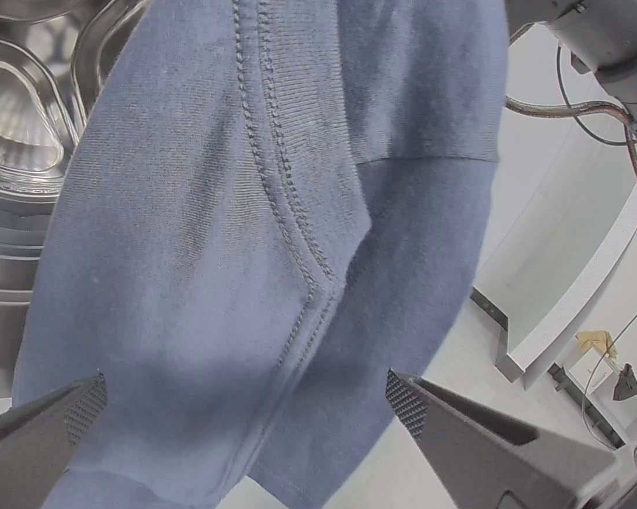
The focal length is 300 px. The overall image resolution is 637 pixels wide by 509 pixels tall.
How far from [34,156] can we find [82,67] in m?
0.171

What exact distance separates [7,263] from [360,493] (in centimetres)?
70.8

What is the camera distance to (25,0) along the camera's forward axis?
0.193 m

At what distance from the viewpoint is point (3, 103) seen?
253 millimetres

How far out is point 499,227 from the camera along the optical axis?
7.350 ft

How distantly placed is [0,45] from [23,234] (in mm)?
328

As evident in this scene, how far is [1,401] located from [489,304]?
113.61 inches

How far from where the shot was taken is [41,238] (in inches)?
7.74

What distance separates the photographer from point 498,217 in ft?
7.299

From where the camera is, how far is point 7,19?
0.622 feet

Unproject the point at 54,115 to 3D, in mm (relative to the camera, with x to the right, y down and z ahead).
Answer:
(-409, -221, 328)

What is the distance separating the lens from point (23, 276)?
20.0 centimetres

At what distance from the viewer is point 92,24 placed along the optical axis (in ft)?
0.920

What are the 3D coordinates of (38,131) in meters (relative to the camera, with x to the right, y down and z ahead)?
(-0.437, -0.194, 0.322)

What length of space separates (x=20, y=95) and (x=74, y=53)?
11.1cm

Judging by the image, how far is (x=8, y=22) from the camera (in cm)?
19.3

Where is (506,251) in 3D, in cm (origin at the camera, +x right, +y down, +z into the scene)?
(149.7, 0.1, 229.9)

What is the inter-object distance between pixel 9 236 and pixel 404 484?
0.857 m
